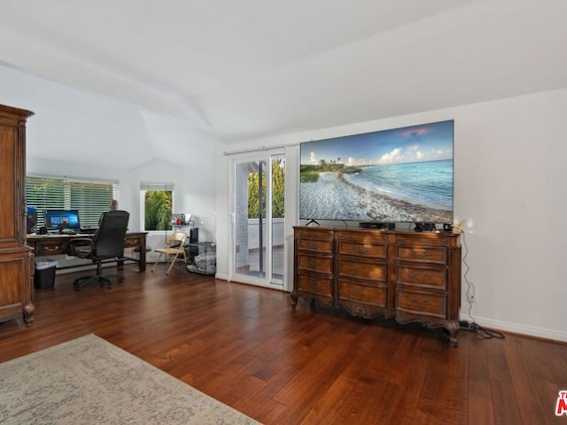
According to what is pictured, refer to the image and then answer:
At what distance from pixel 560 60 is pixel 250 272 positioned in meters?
4.46

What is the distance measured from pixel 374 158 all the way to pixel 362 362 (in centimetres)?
212

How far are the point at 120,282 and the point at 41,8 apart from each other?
3892mm

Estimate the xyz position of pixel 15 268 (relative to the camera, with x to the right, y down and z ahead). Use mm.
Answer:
(-2763, 575, 2939)

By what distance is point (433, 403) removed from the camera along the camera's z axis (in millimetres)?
1801

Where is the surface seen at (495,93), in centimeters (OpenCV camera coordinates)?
(214, -120, 284)

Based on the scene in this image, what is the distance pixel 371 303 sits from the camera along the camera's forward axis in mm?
2979

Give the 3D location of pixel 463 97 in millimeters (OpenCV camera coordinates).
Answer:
(1891, -1212, 2962)

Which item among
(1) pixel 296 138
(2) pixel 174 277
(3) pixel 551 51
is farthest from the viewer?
(2) pixel 174 277

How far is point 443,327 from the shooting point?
8.64 ft

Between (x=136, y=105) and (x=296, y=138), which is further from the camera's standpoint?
(x=296, y=138)

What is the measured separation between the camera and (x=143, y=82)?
3447mm

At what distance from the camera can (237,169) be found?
4985mm

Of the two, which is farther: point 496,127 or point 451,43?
point 496,127

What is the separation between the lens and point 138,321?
312cm

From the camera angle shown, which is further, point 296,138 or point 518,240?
point 296,138

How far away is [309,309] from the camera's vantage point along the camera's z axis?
3.57m

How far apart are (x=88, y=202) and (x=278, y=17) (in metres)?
5.72

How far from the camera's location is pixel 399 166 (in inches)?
122

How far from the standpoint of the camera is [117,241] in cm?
482

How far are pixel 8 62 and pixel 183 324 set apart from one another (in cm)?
296

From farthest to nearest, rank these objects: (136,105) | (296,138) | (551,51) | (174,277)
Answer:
(174,277) > (296,138) > (136,105) > (551,51)

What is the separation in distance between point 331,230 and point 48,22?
3.23m
